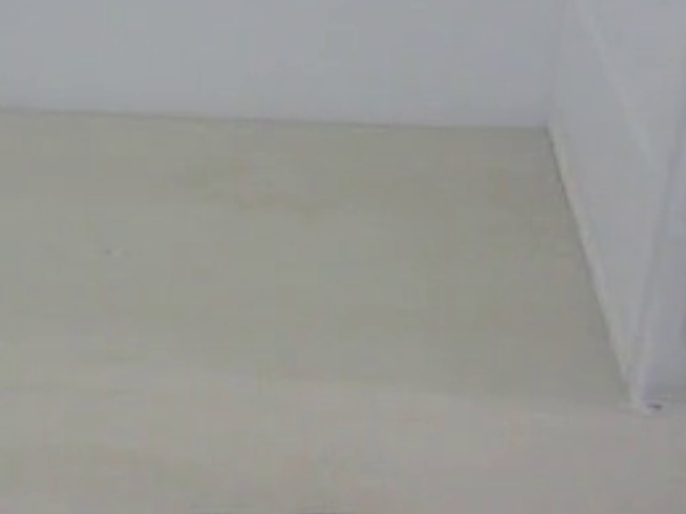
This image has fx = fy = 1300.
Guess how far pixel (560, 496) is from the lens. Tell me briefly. From the viewpoint of this photo, pixel (560, 496) is 430 millimetres away.
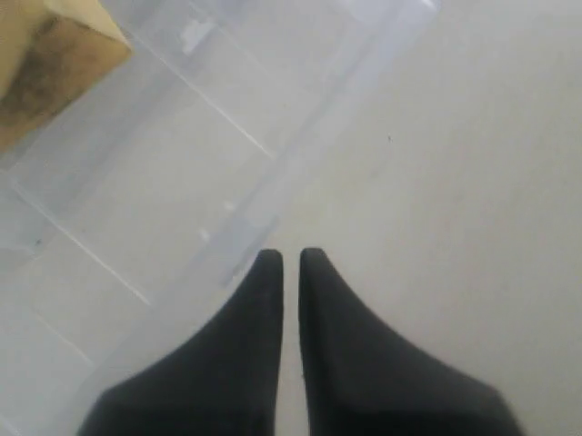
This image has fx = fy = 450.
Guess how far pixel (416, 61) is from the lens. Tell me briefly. From the viewpoint of this photo, pixel (416, 61) is 346 millimetres away.
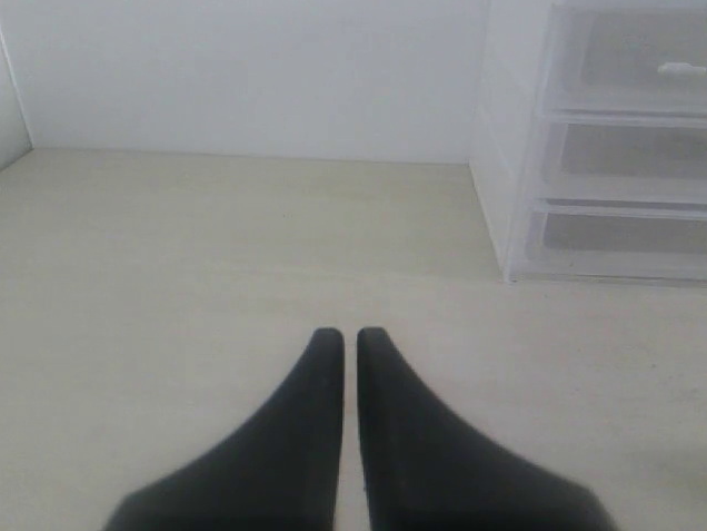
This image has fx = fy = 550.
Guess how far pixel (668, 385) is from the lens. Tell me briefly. From the viewpoint of this photo, pixel (668, 385) is 375 millimetres away.
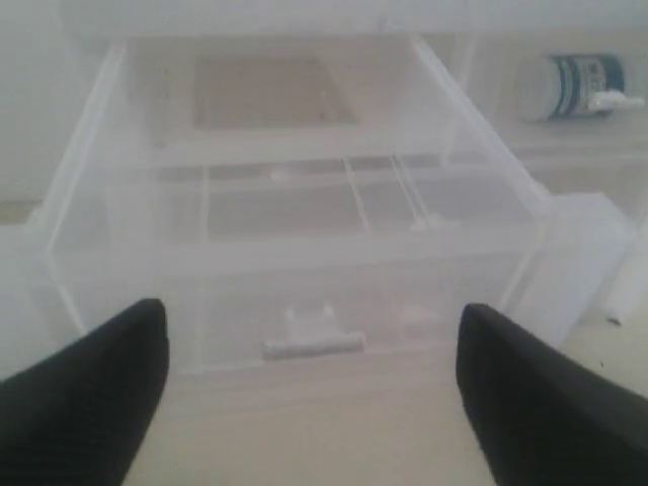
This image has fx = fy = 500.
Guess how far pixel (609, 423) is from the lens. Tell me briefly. From the viewpoint of this photo, pixel (609, 423) is 65 millimetres away.
